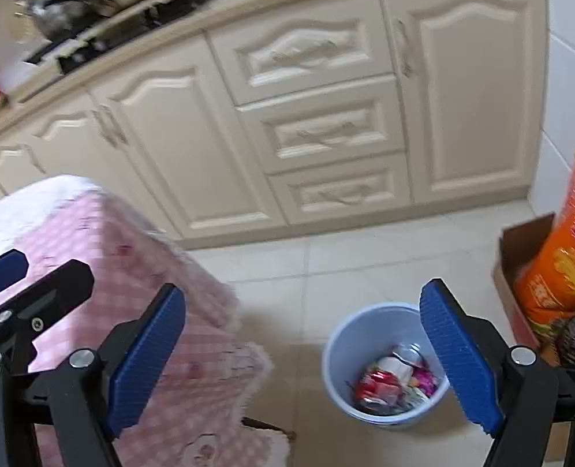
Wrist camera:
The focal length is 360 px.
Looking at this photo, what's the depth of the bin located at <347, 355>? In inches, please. 28.6 inches
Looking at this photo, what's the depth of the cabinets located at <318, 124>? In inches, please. 34.8 inches
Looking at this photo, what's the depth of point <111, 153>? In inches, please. 40.0 inches
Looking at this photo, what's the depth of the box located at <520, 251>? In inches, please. 31.9 inches
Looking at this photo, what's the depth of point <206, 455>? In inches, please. 14.4 inches
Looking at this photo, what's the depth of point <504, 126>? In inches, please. 32.1 inches
